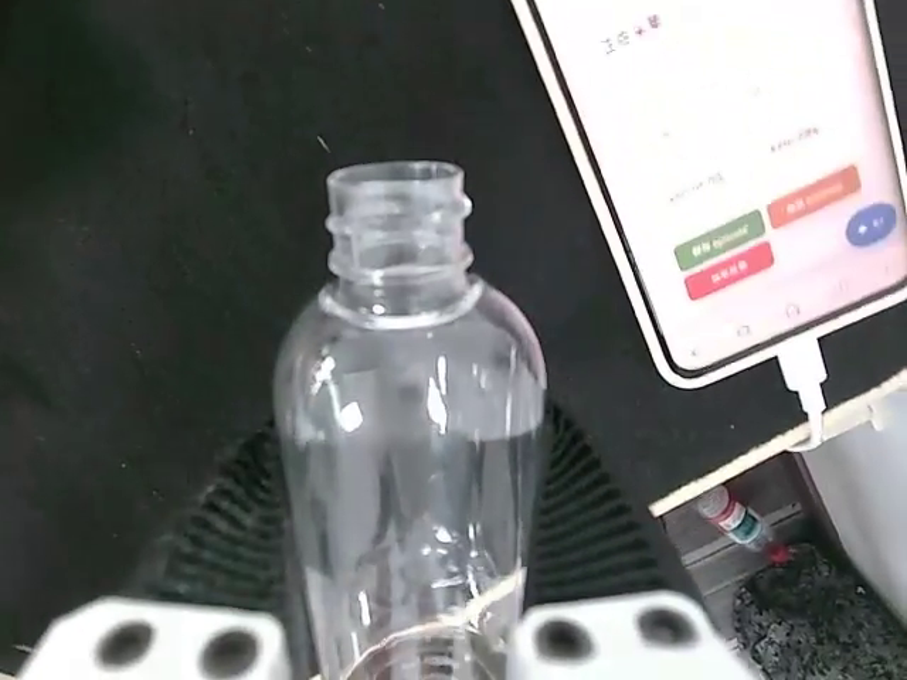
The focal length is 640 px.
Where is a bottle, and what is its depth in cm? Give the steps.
Pixel: (744, 527)
Edges: (732, 540), (755, 513)
Size in the image = √((755 - 732)² + (540 - 513)²) = 35 px
Physical size ≈ 7.6 cm
Distance = focal length · physical size / size in the image = 640 · 7.6 / 35 = 139.0 cm
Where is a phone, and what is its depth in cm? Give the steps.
Pixel: (729, 126)
Edges: (592, 199), (888, 82)
Size in the image = √((888 - 592)² + (199 - 82)²) = 318 px
Physical size ≈ 7.7 cm
Distance = focal length · physical size / size in the image = 640 · 7.7 / 318 = 15.5 cm
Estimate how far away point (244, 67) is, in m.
0.154
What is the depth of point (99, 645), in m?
0.074
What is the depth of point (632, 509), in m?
0.097
